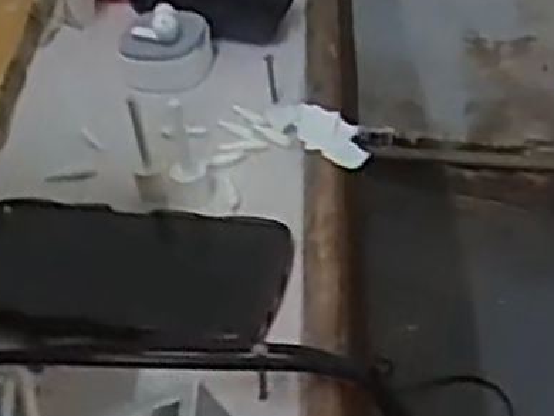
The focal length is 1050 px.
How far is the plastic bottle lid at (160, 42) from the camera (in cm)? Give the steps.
Edge pixels: (118, 48), (214, 48)
Real span: about 5.9 cm
Span in pixels = 214 - 118 = 96 px
Distance = focal length * real span / span in pixels = 1050 * 5.9 / 96 = 64.5 cm
